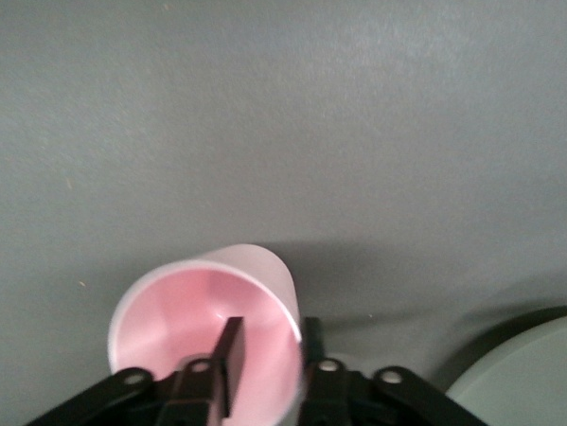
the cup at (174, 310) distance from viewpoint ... 17 centimetres.
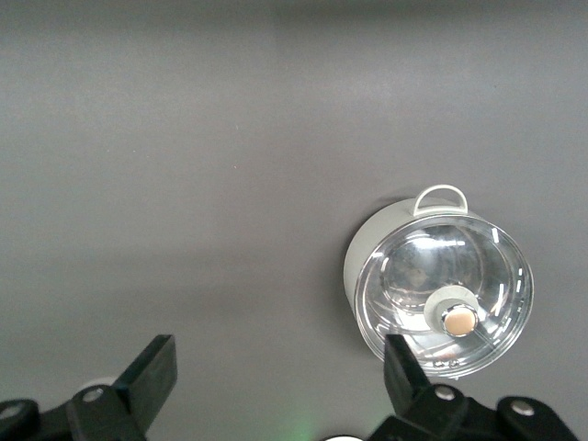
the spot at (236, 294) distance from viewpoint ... 62 centimetres.
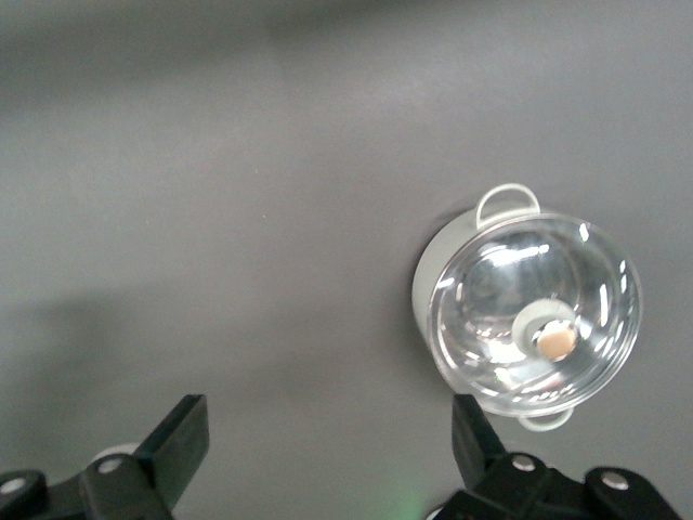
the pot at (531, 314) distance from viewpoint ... 43 centimetres.
